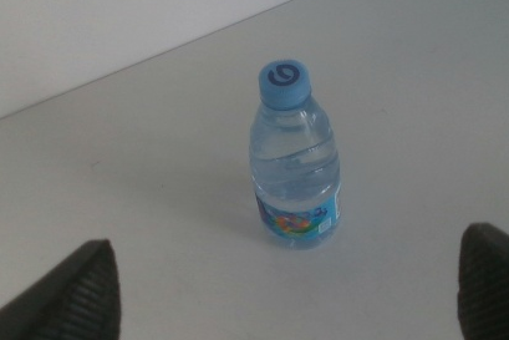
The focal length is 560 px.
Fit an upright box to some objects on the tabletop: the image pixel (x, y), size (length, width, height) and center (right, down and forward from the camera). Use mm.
1. clear plastic water bottle: [295, 167]; [59, 34, 166]; [29, 0, 396] mm

